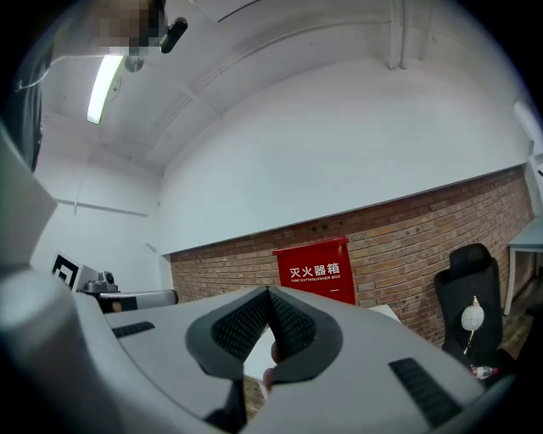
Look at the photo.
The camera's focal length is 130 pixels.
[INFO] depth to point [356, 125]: 72.5 cm
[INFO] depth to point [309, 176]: 84.1 cm
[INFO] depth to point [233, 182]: 113.1 cm
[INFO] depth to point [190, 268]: 148.6 cm
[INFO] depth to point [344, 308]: 6.7 cm
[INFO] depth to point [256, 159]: 105.6 cm
